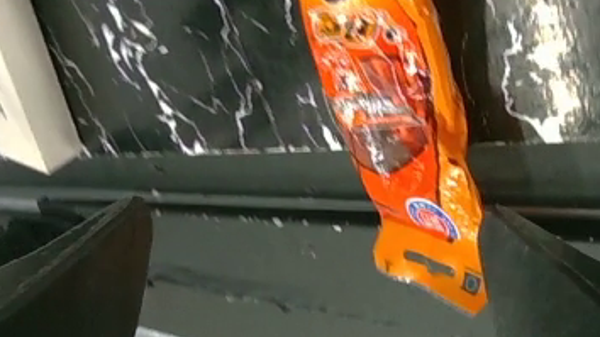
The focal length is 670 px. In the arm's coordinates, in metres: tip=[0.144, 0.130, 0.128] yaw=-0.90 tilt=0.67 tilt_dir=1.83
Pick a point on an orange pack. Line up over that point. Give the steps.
Orange pack: at (366, 4)
Spot straight below the gripper: (517, 19)
Offset right in the image ≈ -0.044 m
Offset up in the image ≈ 0.006 m
Image right, in the arm's axes = (cos(yaw), sin(yaw)) = (cos(-0.90), sin(-0.90)) = (0.622, -0.783)
Image up, in the arm's axes = (-sin(yaw), cos(yaw)) = (0.783, 0.622)
Move = offset right * image right + offset up * image up = -0.044 * (0.622, -0.783) + 0.006 * (0.783, 0.622) = (-0.023, 0.038) m
Goal = tip + move = (0.144, 0.130) + (-0.023, 0.038) = (0.121, 0.168) m
Distance to move = sqrt((-0.023)^2 + 0.038^2) = 0.044 m
Already lined up (within 0.02 m)? 0.044 >= 0.02, so no
